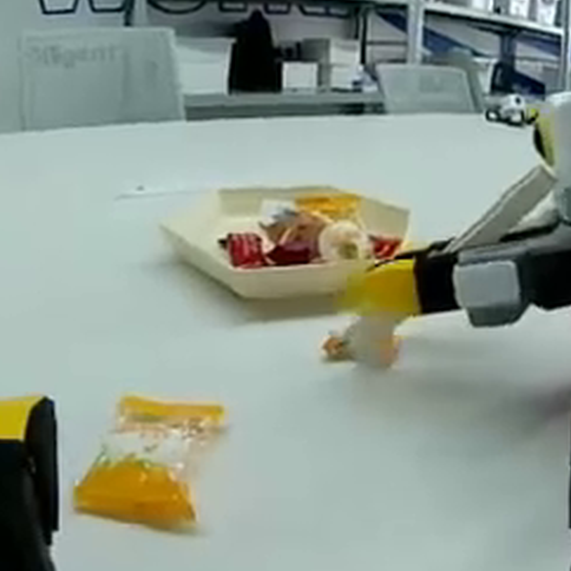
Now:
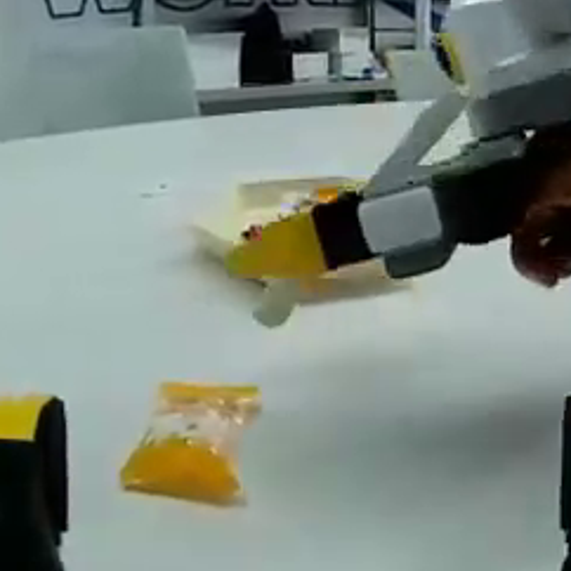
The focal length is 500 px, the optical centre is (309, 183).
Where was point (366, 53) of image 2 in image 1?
[357, 65]
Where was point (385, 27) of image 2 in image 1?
[377, 40]
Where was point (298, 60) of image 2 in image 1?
[288, 69]
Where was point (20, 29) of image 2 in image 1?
[10, 23]
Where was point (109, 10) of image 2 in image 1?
[101, 9]
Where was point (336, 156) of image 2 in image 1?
[324, 169]
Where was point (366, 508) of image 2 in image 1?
[337, 546]
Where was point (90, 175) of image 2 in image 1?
[69, 174]
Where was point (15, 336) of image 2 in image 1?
out of view
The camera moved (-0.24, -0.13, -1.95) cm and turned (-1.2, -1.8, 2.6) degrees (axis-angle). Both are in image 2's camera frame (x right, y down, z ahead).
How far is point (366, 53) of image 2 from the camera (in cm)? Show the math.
Match in image 1: (357, 65)
Lens distortion: small
With the camera's turn undone = (357, 65) rotated by (1.2, 1.8, -2.6) degrees = (367, 51)
Parallax in y = 51 − 53 = -2 px, too small to triangulate
Depth by eye ≈ 288.6 cm
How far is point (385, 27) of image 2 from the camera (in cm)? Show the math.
Match in image 1: (377, 40)
Lens distortion: too large to triangulate
Depth by eye ≈ 320.7 cm
